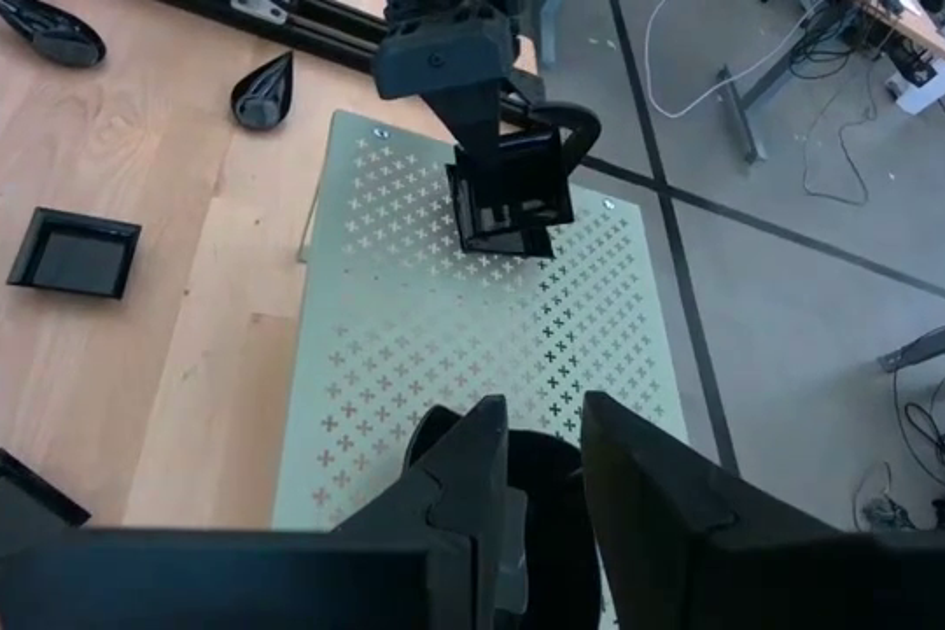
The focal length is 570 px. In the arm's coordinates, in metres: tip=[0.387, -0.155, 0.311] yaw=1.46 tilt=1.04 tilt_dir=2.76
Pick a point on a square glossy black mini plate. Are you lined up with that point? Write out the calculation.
Square glossy black mini plate: pixel (74, 259)
Spot straight below the gripper: (283, 624)
Error right in the image ≈ -0.182 m
Error up in the image ≈ 0.204 m
Image right, in the arm's axes = (cos(yaw), sin(yaw)) = (cos(1.46), sin(1.46)) = (0.111, 0.994)
Image up, in the arm's axes = (-sin(yaw), cos(yaw)) = (-0.994, 0.111)
Move = error right × image right + error up × image up = -0.182 × (0.111, 0.994) + 0.204 × (-0.994, 0.111) = (-0.223, -0.158) m
New position = tip + move = (0.387, -0.155) + (-0.223, -0.158) = (0.164, -0.313) m
Distance to move = √((-0.223)² + (-0.158)²) = 0.273 m
Lined up (within 0.02 m)? 0.273 ≥ 0.02, so no
